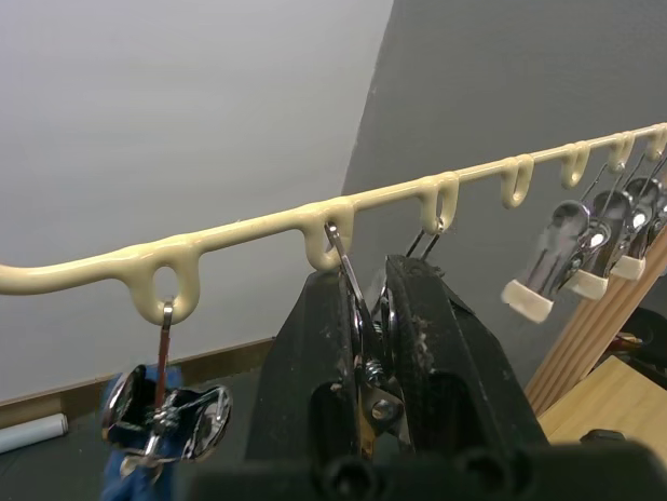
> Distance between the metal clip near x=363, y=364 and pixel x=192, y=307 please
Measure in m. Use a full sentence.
From the metal clip near x=363, y=364 to pixel x=192, y=307 it is 0.044 meters.
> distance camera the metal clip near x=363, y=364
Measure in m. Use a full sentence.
The metal clip near x=363, y=364 appears at a camera distance of 0.087 meters.
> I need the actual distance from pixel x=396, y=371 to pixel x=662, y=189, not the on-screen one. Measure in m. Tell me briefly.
Going straight from pixel x=396, y=371 to pixel x=662, y=189 covers 0.177 meters.
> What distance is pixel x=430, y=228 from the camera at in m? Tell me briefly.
The image puts pixel x=430, y=228 at a depth of 0.142 meters.
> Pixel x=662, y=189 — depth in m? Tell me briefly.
Pixel x=662, y=189 sits 0.185 meters from the camera.
